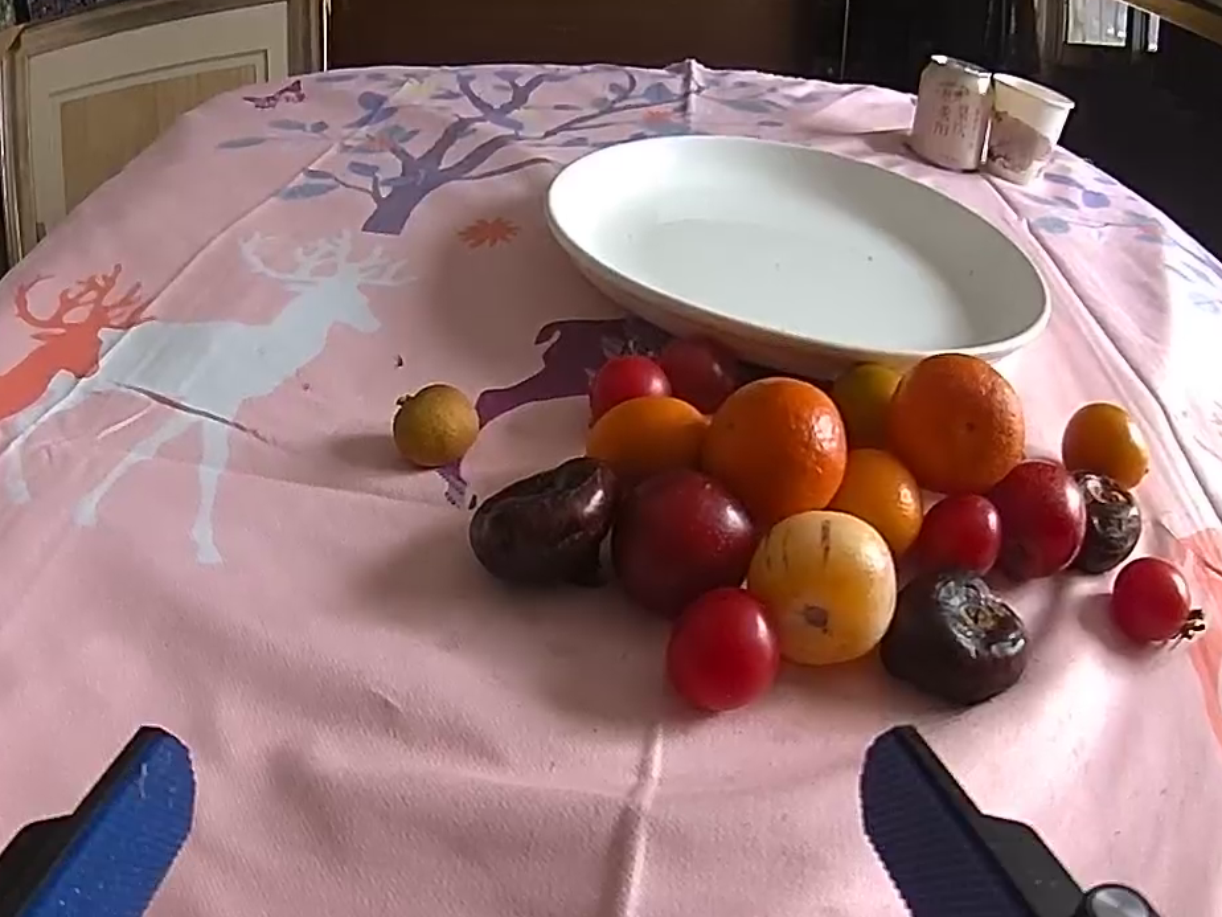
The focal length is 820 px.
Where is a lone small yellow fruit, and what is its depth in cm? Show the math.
Location: (435, 426)
Edges: (397, 445), (474, 407)
Size in the image = sqrt((474 - 397)^2 + (445 - 407)^2) = 86 px
Physical size: about 3.0 cm
Depth = focal length * physical size / size in the image = 820 * 3.0 / 86 = 28.6 cm
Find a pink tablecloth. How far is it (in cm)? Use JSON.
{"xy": [270, 646], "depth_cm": 22.1}
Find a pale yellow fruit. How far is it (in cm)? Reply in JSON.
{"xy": [823, 588], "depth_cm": 20.2}
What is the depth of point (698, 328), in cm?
30.5
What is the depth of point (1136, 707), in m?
0.195
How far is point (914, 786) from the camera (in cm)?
9.3
